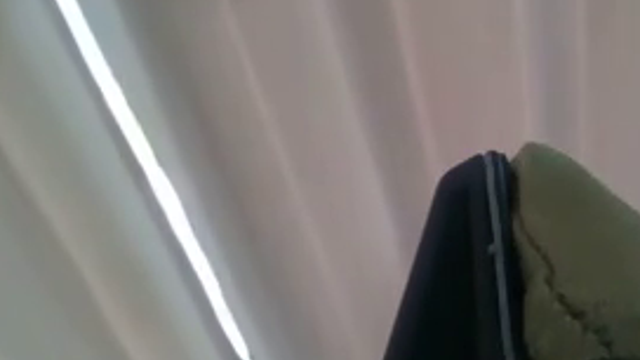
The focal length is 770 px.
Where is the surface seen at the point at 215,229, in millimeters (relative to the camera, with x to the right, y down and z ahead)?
(-101, 50, 799)

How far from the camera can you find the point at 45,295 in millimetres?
825

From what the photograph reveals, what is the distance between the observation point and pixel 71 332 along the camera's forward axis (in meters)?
0.860

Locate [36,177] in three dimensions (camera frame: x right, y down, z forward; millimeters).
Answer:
(-253, -1, 749)

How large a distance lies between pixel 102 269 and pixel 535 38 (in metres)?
0.495

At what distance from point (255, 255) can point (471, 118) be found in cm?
27.1

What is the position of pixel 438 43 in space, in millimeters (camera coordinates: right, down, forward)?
(116, -132, 734)

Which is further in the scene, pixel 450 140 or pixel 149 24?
pixel 450 140

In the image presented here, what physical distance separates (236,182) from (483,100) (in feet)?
0.859

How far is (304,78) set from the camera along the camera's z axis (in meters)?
0.725

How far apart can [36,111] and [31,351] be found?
11.31 inches

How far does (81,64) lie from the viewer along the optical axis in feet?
2.227

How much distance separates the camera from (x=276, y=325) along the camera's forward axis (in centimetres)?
89.0

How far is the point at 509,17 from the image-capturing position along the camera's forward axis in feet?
2.372

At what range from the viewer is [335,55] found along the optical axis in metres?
0.707

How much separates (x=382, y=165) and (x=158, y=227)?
0.747ft

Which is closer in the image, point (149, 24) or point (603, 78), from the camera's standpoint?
point (149, 24)

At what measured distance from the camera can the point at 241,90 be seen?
0.731 metres

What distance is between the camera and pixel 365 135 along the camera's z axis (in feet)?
2.493

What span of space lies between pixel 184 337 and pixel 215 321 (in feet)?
0.121
